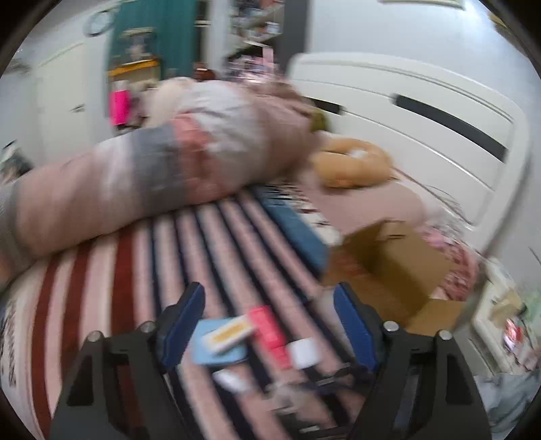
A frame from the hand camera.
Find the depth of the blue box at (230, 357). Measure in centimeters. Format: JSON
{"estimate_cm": 27.5}
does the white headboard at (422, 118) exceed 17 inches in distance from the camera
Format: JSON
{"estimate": true}
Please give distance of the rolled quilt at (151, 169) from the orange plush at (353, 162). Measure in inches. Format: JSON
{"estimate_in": 22.8}
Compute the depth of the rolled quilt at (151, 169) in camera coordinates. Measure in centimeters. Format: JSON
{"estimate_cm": 46.8}
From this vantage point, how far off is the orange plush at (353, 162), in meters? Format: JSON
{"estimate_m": 0.576}
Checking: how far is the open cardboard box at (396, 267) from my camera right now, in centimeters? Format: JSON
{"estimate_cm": 33.3}
